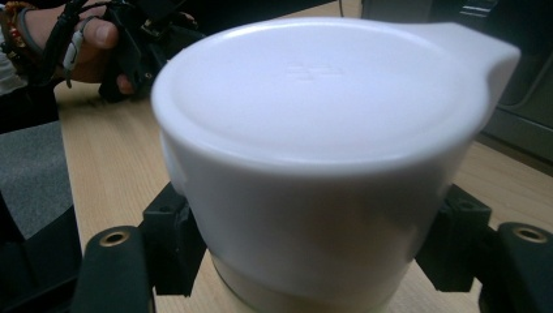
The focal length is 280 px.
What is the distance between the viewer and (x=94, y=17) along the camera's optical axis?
0.26m

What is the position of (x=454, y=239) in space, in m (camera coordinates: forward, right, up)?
(0.069, 0.044, -0.020)

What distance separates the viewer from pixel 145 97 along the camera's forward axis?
0.32m

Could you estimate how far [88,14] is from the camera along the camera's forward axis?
263 mm

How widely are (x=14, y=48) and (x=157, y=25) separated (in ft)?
0.45

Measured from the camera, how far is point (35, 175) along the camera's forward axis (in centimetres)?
106.5

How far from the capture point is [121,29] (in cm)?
25.3

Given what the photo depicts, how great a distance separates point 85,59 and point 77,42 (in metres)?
0.02

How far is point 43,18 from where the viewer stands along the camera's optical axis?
0.869ft

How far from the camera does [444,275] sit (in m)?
0.07

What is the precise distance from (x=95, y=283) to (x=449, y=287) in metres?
0.08

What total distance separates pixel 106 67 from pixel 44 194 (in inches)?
37.83

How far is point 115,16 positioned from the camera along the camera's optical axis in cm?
25.2

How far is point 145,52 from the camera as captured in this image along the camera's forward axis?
26.2 cm

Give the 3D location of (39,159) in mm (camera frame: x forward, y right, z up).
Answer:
(1135, -953, -14)

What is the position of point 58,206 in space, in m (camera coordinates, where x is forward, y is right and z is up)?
(0.941, -0.729, -0.169)
